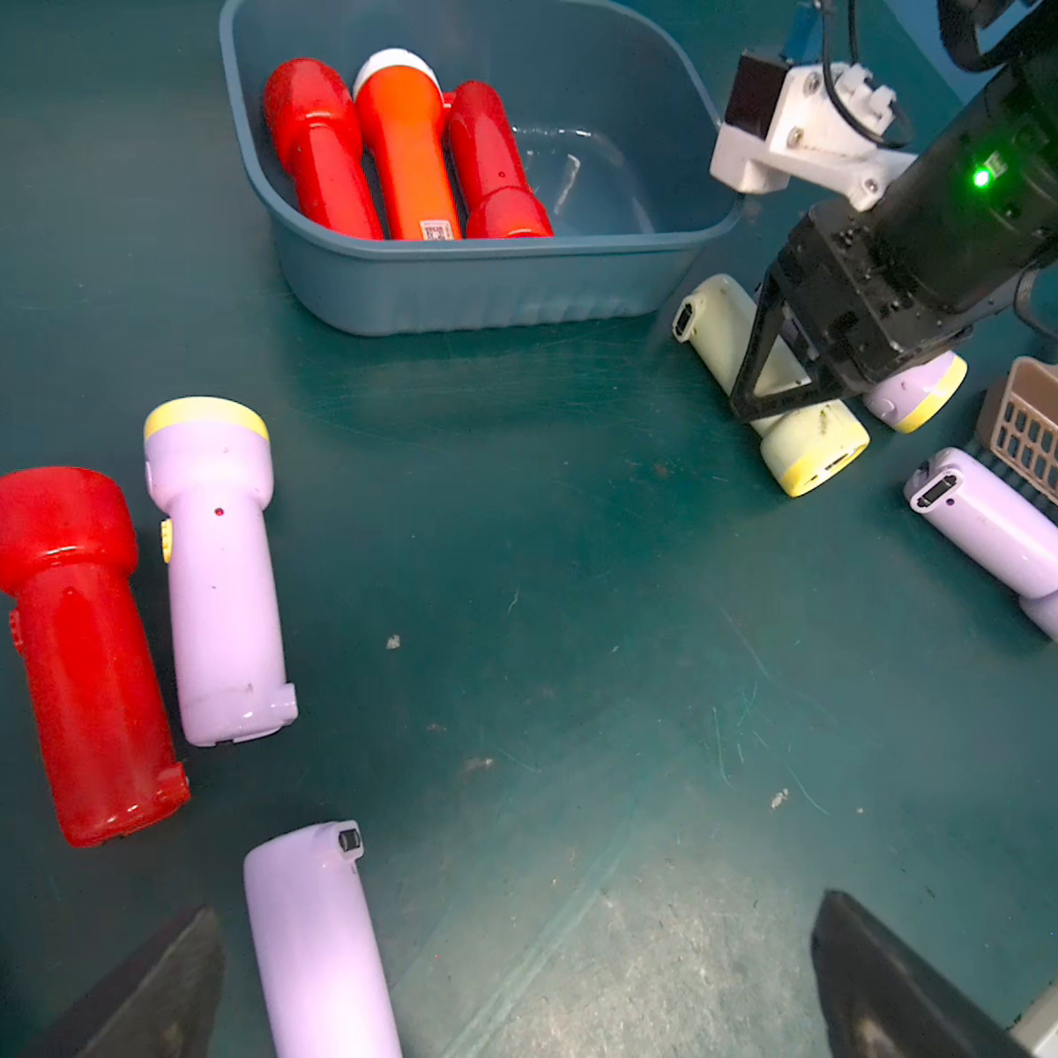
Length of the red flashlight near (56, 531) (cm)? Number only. 11.5
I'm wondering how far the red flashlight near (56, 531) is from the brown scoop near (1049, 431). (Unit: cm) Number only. 52.3
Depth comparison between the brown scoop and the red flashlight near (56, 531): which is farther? brown scoop
